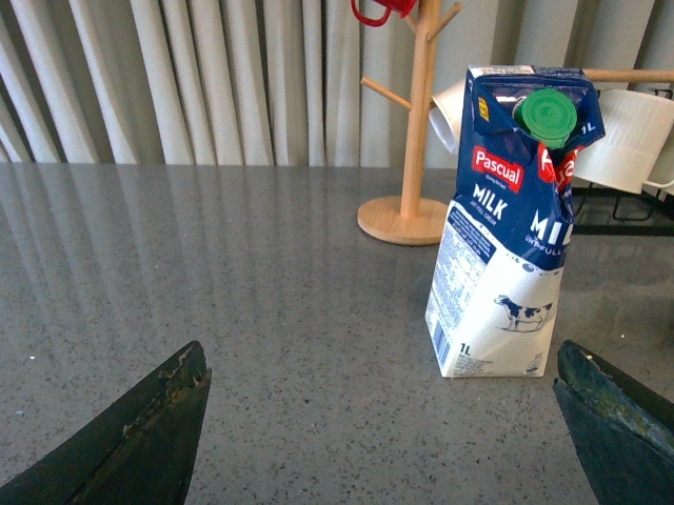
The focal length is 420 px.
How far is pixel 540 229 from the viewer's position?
0.218m

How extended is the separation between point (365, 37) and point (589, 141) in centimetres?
49.4

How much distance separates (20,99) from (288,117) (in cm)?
42.4

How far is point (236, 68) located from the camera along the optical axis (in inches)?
25.26

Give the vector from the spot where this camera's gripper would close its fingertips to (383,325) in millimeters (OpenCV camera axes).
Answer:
(30, 35, 252)

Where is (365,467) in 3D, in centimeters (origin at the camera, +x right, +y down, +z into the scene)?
(1.7, 12.0, 24.0)

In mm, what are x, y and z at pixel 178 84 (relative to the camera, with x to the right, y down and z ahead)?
(-251, -276, 661)

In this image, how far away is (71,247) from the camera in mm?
459

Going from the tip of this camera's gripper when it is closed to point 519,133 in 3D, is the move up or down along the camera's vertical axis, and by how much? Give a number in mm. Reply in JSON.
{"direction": "up", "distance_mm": 87}

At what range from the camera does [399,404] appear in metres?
0.280

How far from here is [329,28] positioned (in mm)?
612

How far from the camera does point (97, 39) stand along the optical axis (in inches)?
24.23

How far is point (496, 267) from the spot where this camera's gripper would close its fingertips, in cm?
17.1

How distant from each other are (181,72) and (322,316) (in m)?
0.490

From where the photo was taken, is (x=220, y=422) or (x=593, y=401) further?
(x=220, y=422)

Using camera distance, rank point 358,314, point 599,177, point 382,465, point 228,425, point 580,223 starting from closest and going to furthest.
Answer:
point 382,465
point 228,425
point 358,314
point 599,177
point 580,223

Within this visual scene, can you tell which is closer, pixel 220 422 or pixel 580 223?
pixel 220 422

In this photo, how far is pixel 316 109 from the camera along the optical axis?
679 mm

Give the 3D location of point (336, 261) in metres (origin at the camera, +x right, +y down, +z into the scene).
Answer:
(-0.001, 0.003, 0.444)

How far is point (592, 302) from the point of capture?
38.7 centimetres

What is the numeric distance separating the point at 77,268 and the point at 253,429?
28.1 centimetres

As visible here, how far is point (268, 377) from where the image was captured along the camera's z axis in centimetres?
29.9

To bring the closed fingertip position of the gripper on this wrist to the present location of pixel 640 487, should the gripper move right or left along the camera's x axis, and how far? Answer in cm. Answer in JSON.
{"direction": "right", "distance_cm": 4.6}

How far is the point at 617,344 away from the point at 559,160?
202 mm

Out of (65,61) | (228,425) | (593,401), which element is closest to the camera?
(593,401)

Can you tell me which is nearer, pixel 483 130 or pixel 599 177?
pixel 483 130

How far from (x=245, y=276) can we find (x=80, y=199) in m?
0.329
